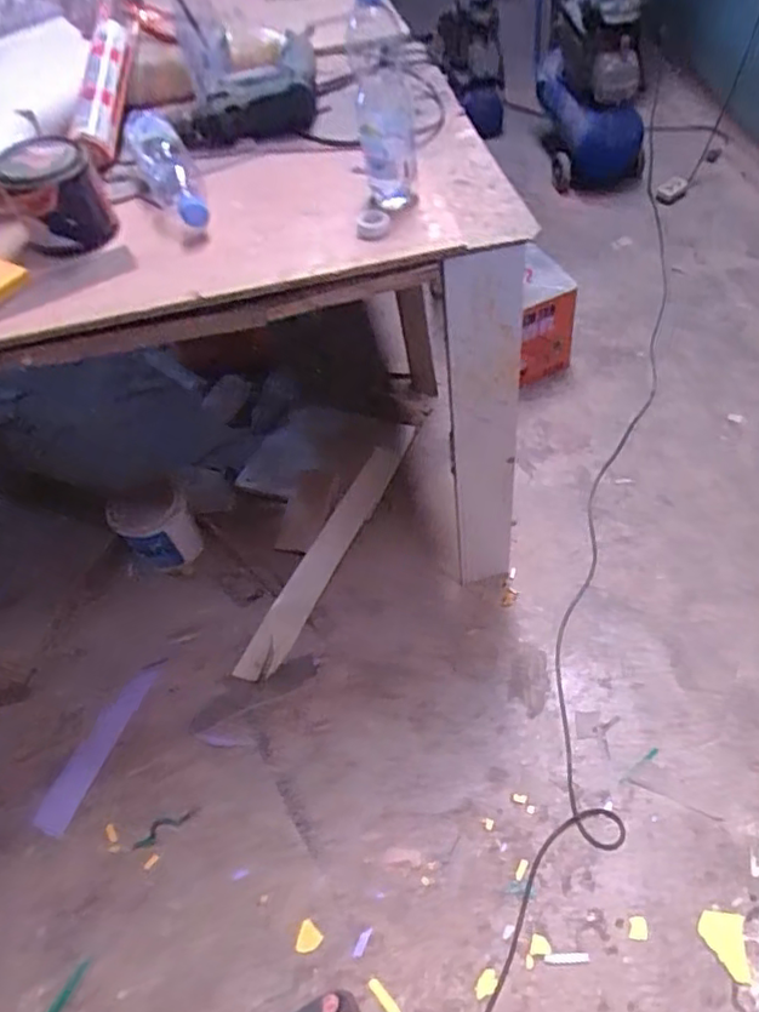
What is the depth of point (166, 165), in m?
0.882
